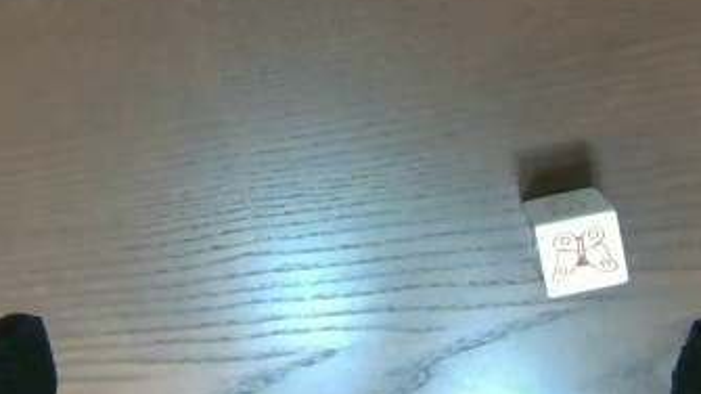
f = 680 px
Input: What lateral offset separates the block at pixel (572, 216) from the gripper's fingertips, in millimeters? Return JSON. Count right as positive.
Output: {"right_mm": 79}
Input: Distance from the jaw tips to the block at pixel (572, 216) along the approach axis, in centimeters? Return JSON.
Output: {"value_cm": 13.5}
